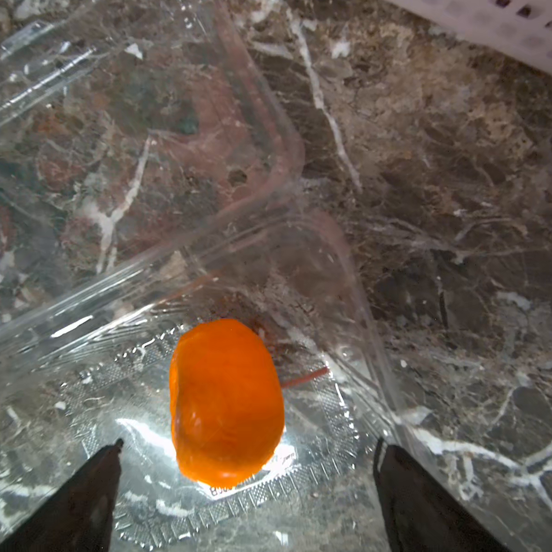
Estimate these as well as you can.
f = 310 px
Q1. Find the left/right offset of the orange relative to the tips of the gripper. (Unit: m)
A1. 0.008 m left

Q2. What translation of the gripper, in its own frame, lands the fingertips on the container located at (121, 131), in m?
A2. 0.066 m left, 0.082 m up, 0.109 m forward

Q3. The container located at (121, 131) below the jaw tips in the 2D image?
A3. no

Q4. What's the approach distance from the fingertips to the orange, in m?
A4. 0.019 m

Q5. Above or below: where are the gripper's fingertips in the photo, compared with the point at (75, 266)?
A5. below

